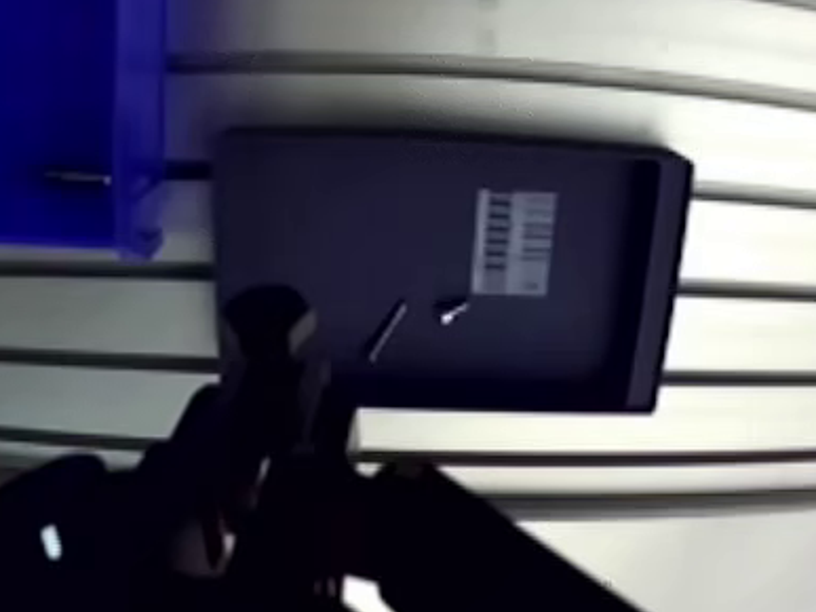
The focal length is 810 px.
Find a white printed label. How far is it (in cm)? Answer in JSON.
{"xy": [513, 247], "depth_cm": 37.6}
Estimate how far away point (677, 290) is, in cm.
39.8
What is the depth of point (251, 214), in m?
0.365
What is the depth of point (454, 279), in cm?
38.1
